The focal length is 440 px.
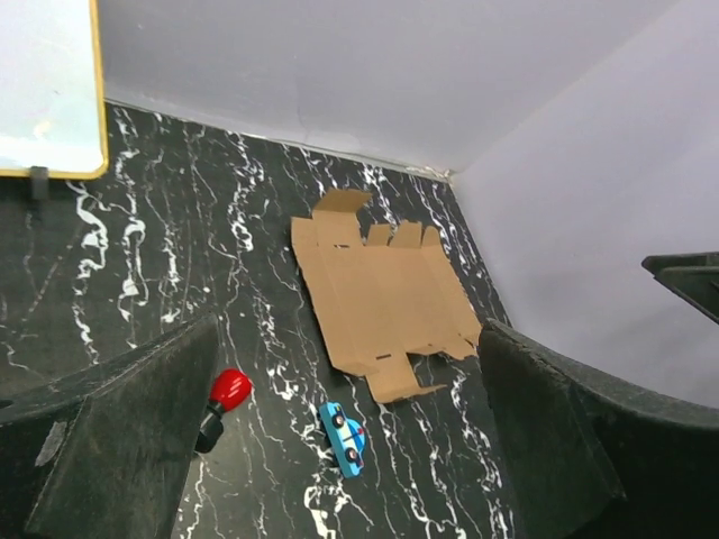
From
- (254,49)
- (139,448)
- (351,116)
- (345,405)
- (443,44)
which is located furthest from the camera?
(351,116)

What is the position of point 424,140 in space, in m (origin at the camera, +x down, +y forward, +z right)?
(-0.259, 0.867, 0.143)

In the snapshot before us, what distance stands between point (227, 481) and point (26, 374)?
19.5cm

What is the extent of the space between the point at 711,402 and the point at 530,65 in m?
0.617

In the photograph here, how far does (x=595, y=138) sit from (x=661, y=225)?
0.645ft

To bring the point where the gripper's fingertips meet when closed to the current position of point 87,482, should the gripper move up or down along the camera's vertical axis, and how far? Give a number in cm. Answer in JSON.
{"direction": "down", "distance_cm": 1.8}

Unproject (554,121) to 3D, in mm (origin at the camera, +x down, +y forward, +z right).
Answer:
(-297, 859, 400)

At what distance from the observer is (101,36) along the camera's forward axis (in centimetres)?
48.9

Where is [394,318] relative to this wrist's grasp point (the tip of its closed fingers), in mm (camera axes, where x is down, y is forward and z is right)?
(50, 510, 67)

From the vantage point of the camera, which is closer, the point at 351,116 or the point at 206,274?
the point at 206,274

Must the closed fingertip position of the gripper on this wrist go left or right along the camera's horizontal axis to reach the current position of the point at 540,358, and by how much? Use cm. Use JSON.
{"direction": "right", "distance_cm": 4.6}

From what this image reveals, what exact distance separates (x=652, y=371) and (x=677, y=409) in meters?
0.799

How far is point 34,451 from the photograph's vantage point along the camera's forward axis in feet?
0.208

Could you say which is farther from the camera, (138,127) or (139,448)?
(138,127)

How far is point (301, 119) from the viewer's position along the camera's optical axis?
27.75 inches

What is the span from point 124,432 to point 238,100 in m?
0.618

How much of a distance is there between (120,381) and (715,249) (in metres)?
0.837

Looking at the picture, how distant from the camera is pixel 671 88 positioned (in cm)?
71.9

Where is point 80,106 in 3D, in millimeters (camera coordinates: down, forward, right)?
(-166, 434, -270)

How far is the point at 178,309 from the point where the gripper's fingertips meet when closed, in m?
0.362

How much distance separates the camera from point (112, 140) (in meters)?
0.511

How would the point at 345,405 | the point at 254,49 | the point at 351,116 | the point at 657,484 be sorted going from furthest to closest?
the point at 351,116 > the point at 254,49 > the point at 345,405 > the point at 657,484

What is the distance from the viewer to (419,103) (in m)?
0.768

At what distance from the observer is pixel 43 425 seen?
65 millimetres

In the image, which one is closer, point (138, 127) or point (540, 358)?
point (540, 358)

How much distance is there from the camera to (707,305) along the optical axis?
36.5cm

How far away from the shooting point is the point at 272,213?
0.611m
